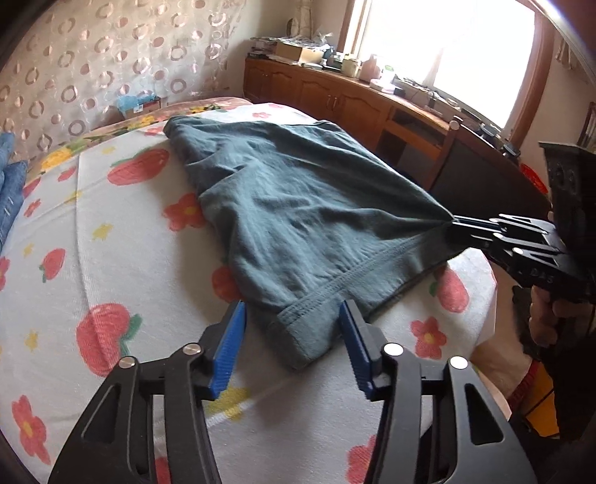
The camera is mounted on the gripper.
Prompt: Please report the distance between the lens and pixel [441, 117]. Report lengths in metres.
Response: Approximately 1.001 m.

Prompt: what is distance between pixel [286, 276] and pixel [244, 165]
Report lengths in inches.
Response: roughly 4.4 in

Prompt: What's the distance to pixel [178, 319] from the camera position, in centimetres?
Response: That's 12.0 cm.

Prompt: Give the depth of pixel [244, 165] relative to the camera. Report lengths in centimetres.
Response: Close to 18.9 cm.

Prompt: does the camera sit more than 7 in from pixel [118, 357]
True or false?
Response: false

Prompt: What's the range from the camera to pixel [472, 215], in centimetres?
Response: Close to 59.9 cm.

